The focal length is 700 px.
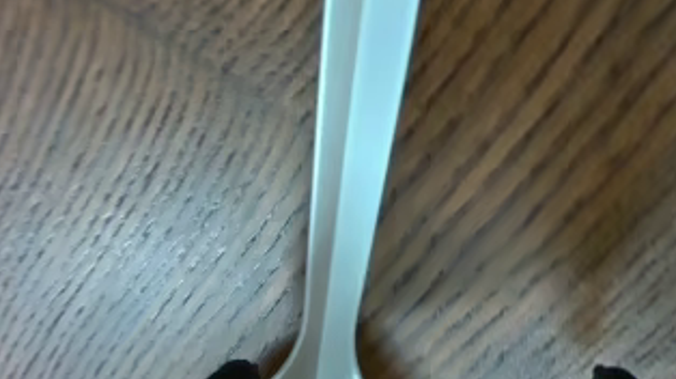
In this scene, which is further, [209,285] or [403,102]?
[209,285]

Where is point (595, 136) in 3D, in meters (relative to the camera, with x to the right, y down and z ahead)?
(0.035, -0.007, 0.090)

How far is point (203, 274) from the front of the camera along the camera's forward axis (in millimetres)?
114

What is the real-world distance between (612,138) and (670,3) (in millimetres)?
19

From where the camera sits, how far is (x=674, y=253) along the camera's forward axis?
0.10 metres

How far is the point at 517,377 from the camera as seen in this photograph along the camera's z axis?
112 mm

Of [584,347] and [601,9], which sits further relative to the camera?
[584,347]

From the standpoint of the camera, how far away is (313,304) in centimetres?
10.8

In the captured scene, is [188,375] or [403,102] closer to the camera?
[403,102]

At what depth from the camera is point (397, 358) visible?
0.370 ft

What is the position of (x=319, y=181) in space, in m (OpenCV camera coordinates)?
(-0.002, -0.001, 0.099)

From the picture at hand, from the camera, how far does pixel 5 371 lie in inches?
5.24

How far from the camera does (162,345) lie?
123 mm

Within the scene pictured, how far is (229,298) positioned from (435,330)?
0.03 m

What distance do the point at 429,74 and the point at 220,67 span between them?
2.9cm

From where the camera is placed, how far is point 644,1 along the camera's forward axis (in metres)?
0.08

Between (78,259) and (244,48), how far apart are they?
4.7 centimetres

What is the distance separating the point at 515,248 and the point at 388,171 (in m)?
0.02

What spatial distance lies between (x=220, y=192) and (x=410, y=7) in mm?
41

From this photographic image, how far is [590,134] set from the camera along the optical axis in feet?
0.29

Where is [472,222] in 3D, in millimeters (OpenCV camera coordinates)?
(20, 5, 100)
